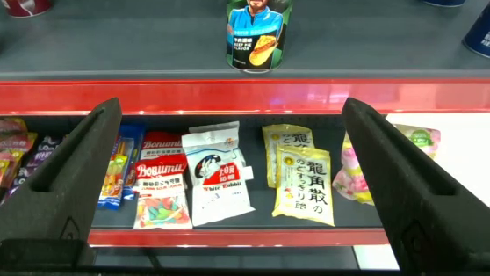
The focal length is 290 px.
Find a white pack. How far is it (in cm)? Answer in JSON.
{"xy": [221, 199], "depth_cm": 65.6}
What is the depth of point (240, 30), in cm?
28.9
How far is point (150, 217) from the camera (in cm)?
64.3
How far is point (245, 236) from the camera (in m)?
0.637
